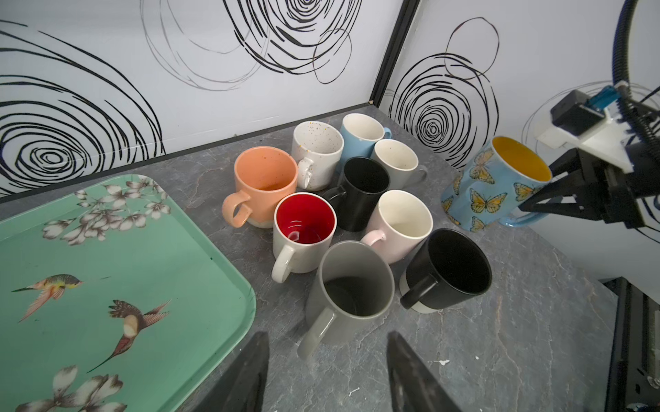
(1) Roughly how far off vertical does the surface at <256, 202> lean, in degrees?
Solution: Approx. 1 degree
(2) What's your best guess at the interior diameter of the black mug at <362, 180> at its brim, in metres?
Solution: Approx. 0.074 m
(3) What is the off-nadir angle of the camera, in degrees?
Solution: Approx. 42 degrees
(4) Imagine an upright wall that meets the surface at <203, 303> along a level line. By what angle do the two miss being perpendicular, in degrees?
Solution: Approx. 1 degree
